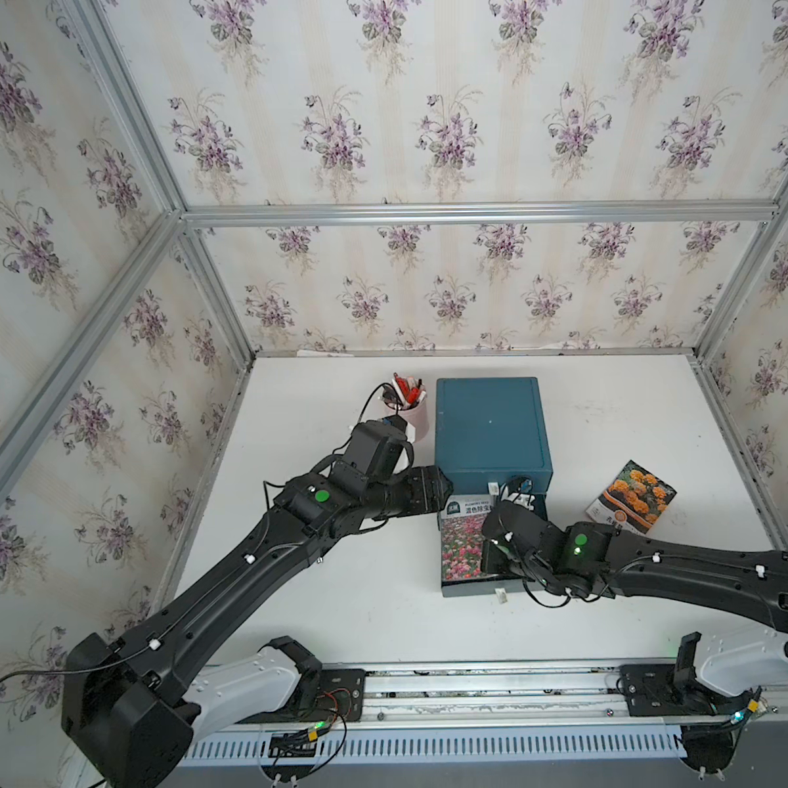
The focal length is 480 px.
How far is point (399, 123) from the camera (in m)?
0.860
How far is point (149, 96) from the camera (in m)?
0.811
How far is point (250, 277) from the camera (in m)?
1.079
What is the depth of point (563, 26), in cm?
76.2
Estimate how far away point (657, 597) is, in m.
0.525
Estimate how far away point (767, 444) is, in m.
1.045
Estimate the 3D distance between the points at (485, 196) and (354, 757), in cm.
99.1
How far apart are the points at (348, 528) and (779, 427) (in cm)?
93.1
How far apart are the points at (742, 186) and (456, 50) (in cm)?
60.8
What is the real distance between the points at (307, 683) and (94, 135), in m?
0.884
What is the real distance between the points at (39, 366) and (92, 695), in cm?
48.3
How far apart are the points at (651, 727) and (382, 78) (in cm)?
112.7
